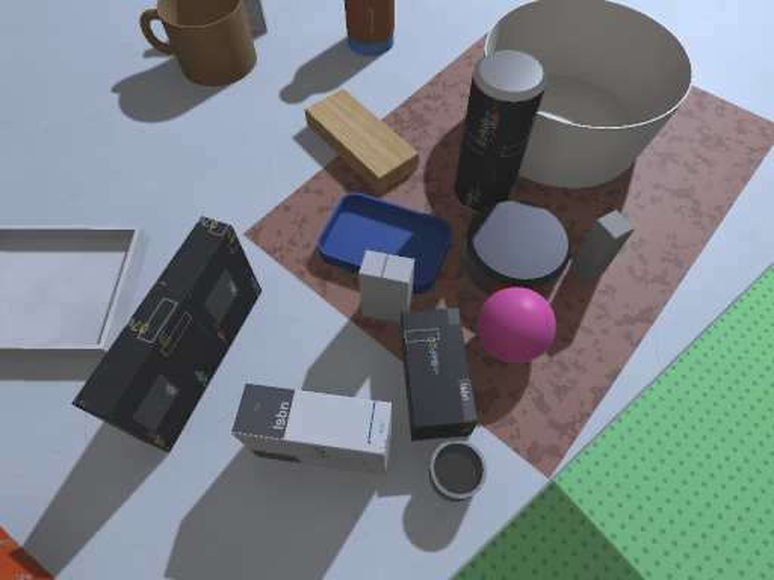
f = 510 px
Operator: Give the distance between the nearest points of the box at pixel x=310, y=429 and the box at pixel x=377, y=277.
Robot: 8.6 centimeters
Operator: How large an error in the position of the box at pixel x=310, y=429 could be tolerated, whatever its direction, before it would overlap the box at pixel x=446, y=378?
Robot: 1.4 centimeters
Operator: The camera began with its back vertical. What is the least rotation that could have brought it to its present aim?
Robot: 61°
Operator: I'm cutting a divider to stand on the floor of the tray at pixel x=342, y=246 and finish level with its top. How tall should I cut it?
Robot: 1.2 centimeters
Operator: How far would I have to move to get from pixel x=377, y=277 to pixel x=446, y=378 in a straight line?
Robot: 8.5 centimeters
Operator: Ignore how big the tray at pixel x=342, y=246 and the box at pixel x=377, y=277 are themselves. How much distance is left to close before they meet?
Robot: 1.0 centimeters
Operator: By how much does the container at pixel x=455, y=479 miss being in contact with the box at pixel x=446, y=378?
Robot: 0.7 centimeters
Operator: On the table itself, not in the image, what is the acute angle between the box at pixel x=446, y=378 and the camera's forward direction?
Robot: 4°
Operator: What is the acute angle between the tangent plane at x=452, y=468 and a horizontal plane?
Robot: 0°
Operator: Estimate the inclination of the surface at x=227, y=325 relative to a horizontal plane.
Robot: 90°
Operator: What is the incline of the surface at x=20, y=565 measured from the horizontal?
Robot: 90°
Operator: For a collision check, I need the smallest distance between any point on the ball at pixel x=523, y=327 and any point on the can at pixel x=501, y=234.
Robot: 0.5 centimeters
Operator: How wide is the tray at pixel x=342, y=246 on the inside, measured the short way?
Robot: 6.7 centimeters
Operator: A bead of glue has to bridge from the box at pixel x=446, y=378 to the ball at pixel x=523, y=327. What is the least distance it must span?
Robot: 1.4 centimeters
